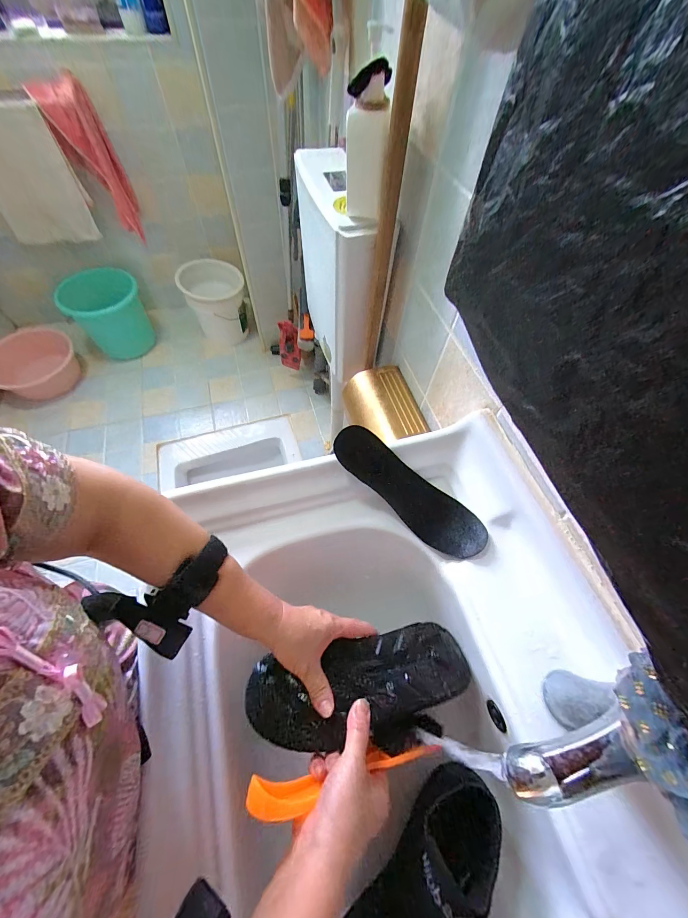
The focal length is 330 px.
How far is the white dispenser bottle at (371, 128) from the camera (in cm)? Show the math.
Opposite edges: (372, 59), (365, 220)
True size ≈ 25.1 cm
Size in the image = √((372 − 365)² + (220 − 59)²) = 161 px
Depth = focal length × true size / size in the image = 330 × 25.1 / 161 = 51.4 cm
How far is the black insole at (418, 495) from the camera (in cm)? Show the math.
Opposite edges: (335, 438), (481, 553)
True size ≈ 24.9 cm
Size in the image = √((481 − 335)² + (553 − 438)²) = 186 px
Depth = focal length × true size / size in the image = 330 × 24.9 / 186 = 44.2 cm
